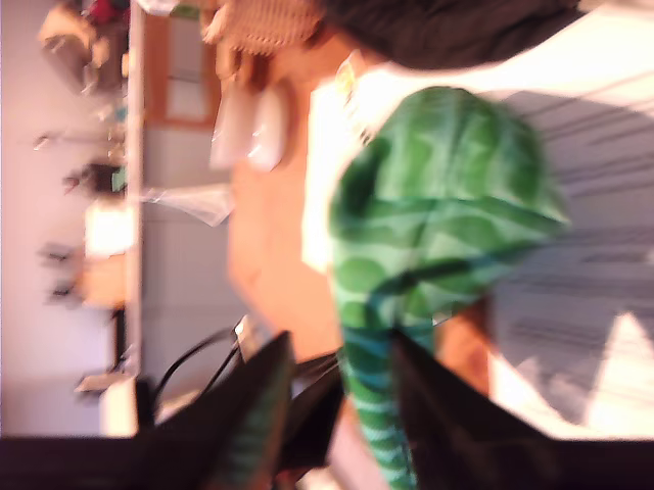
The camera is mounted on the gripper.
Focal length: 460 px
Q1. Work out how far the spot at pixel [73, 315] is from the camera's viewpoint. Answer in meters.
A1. 2.37

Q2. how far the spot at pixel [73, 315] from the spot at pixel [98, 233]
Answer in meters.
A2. 0.49

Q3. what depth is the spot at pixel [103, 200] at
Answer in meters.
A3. 2.32

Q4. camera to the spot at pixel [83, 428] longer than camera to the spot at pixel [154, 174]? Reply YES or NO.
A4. YES

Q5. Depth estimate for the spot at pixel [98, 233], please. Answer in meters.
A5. 2.21

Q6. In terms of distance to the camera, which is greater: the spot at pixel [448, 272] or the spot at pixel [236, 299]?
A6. spot at pixel [236, 299]

